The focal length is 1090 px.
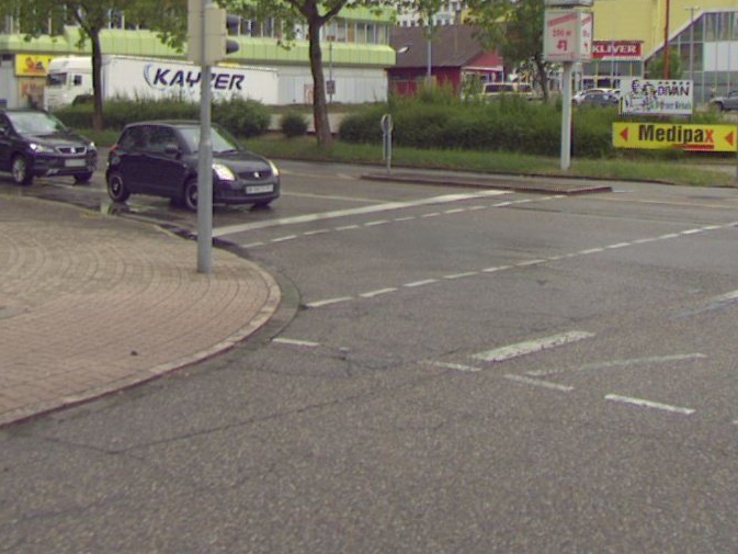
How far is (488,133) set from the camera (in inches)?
1358

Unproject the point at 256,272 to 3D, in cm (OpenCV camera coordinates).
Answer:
(-121, -3, 1172)

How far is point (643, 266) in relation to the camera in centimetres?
1247

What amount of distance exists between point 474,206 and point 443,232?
3.31 m

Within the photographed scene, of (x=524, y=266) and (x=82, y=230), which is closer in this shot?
(x=524, y=266)

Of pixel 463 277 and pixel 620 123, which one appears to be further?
pixel 620 123

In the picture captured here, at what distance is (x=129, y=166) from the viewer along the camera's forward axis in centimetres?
1968

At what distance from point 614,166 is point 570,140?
4.80 feet

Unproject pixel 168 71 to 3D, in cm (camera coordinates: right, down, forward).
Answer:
(-1196, -1176, 6384)

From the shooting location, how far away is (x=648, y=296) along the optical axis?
10.3 metres

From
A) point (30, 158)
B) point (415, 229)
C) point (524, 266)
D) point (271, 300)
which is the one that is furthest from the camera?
point (30, 158)

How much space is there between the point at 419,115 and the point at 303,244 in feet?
73.2

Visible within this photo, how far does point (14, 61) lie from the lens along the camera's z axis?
201 ft

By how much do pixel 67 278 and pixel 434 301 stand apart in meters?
3.51

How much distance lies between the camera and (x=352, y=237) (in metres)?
15.4

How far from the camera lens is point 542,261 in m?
12.9

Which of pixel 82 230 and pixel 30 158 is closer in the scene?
pixel 82 230

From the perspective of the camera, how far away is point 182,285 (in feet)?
34.6

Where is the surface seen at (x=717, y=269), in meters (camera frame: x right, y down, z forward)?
(3.62, -0.12, 12.28)

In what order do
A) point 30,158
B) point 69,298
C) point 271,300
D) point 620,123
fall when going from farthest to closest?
point 620,123 → point 30,158 → point 271,300 → point 69,298

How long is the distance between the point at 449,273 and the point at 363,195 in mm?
9071

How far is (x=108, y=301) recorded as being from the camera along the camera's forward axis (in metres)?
9.24

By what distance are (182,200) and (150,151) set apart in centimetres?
107
